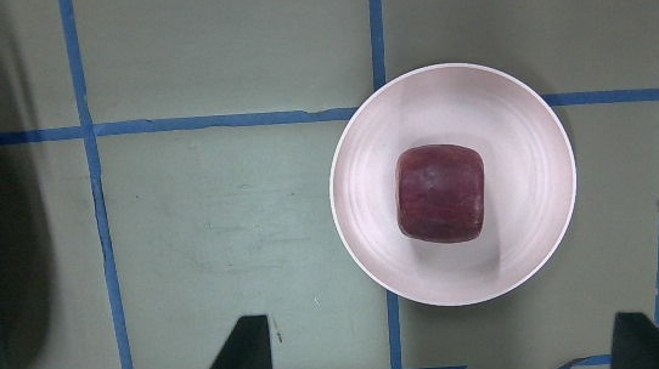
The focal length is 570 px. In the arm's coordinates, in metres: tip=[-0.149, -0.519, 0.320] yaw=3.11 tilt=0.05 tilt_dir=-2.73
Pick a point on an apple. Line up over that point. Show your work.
Apple: pixel (440, 192)
Spot straight below the gripper: (406, 182)
Gap right in the picture: about 0.024 m
Gap up in the picture: about -0.007 m
Picture right, in the arm's axes = (cos(yaw), sin(yaw)) = (cos(3.11), sin(3.11)) = (-1.000, 0.032)
Picture up, in the arm's axes = (-sin(yaw), cos(yaw)) = (-0.032, -1.000)
Move = gap right * picture right + gap up * picture up = 0.024 * (-1.000, 0.032) + (-0.007) * (-0.032, -1.000) = (-0.024, 0.008) m
Goal = tip + move = (-0.149, -0.519) + (-0.024, 0.008) = (-0.173, -0.511) m
Distance to move = sqrt((-0.024)^2 + 0.008^2) = 0.025 m
Lined up before moving (within 0.02 m)? 0.025 >= 0.02, so no
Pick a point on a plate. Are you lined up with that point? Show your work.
Plate: pixel (366, 236)
Spot straight below the gripper: (406, 182)
Gap right in the picture: about -0.031 m
Gap up in the picture: about -0.055 m
Picture right, in the arm's axes = (cos(yaw), sin(yaw)) = (cos(3.11), sin(3.11)) = (-1.000, 0.032)
Picture up, in the arm's axes = (-sin(yaw), cos(yaw)) = (-0.032, -1.000)
Move = gap right * picture right + gap up * picture up = -0.031 * (-1.000, 0.032) + (-0.055) * (-0.032, -1.000) = (0.033, 0.054) m
Goal = tip + move = (-0.149, -0.519) + (0.033, 0.054) = (-0.116, -0.465) m
Distance to move = sqrt(0.033^2 + 0.054^2) = 0.063 m
Lined up (within 0.02 m)? 0.063 >= 0.02, so no
